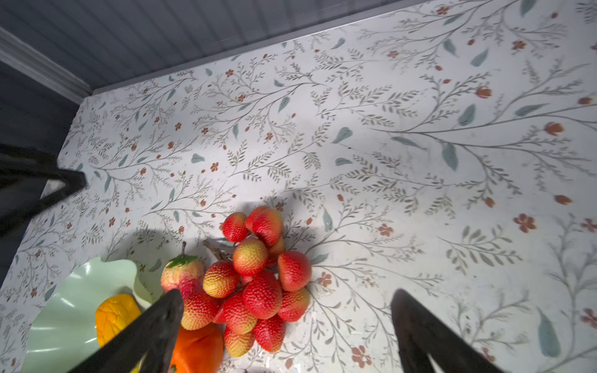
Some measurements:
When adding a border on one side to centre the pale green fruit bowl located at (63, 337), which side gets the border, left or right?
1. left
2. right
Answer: 1
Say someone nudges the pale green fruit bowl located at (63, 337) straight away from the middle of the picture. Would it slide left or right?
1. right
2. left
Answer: 2
